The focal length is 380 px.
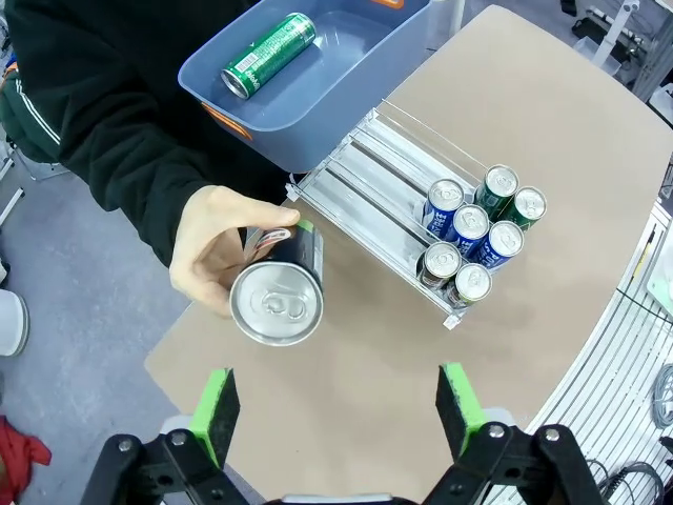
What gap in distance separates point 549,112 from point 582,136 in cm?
8.8

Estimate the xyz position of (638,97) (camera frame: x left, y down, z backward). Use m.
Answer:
(-1.491, -0.784, -1.335)

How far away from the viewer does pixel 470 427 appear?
103mm

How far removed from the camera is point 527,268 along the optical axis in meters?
0.612

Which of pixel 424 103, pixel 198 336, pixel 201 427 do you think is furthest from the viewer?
pixel 424 103

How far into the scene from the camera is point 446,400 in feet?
0.416

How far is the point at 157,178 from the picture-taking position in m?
0.358

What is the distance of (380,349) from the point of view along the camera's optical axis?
60.8 centimetres

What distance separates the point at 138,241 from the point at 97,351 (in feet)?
1.970

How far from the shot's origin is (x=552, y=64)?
2.346ft

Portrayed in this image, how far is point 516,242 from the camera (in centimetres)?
48.6

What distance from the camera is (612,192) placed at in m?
0.625

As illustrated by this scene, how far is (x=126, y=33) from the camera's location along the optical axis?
0.387 meters

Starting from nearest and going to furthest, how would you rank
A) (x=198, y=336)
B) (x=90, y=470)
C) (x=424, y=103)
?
(x=198, y=336)
(x=424, y=103)
(x=90, y=470)

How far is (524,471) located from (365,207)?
60.0 centimetres

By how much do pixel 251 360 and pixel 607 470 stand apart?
0.818 metres

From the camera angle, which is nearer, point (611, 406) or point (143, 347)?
point (611, 406)

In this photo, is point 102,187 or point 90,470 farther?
point 90,470

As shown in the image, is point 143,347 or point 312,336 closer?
point 312,336

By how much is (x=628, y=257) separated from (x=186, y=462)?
79.2cm

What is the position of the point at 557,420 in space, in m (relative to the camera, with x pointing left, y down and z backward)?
(-0.461, 0.348, -0.652)

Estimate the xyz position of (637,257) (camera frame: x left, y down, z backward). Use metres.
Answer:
(-0.723, 0.006, -0.715)

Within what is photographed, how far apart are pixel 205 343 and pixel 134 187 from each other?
363 millimetres
